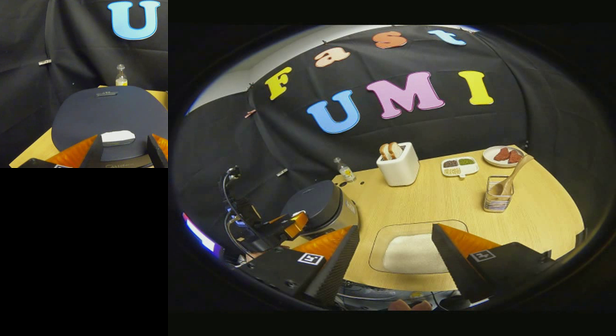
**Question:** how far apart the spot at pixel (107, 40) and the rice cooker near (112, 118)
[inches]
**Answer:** 26.7 inches.

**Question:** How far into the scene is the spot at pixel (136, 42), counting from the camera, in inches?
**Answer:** 25.9 inches.

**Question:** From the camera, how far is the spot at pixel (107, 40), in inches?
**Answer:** 29.6 inches.

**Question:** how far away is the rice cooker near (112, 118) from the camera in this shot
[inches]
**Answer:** 8.0 inches.

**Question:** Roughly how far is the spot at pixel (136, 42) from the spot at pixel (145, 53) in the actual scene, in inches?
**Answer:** 3.7 inches.

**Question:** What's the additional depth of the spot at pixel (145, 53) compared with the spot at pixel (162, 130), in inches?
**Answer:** 20.1 inches.

